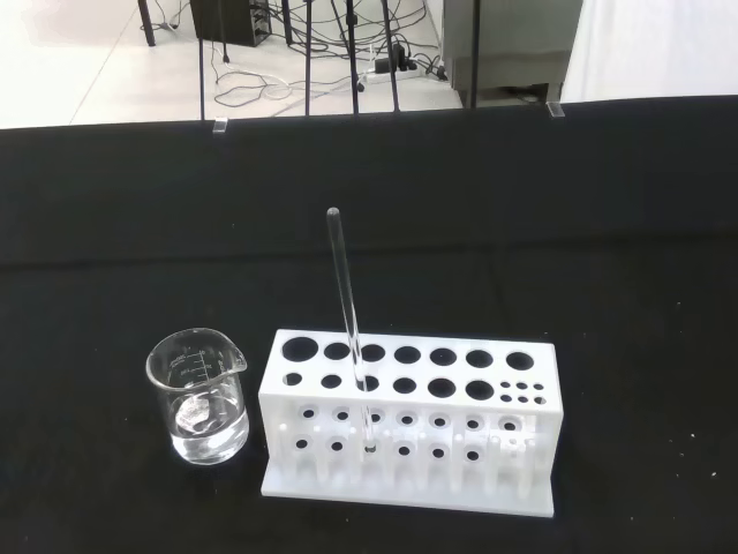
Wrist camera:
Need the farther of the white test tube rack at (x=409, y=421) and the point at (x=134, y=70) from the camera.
Of the two, the white test tube rack at (x=409, y=421) and the point at (x=134, y=70), the farther is the point at (x=134, y=70).
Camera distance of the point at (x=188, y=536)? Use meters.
Along the camera's viewing axis, the point at (x=188, y=536) is 0.543 m out.
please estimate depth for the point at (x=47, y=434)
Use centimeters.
The z-distance from the camera to the point at (x=47, y=434) is 61.9 cm.
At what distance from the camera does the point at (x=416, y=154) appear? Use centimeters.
In this image, the depth of the point at (x=416, y=154) is roughly 96.2 cm.
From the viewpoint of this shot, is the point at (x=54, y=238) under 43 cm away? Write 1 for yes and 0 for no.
0
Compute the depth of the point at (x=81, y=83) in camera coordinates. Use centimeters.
The estimated depth of the point at (x=81, y=83) from the camera is 271.1 cm.
